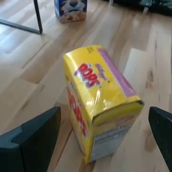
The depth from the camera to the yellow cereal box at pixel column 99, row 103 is eleven centimetres.
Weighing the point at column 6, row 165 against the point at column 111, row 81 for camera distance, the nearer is the point at column 6, row 165.
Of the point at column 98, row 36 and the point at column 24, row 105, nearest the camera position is the point at column 24, row 105.
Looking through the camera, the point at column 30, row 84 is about twenty-seven centimetres away.
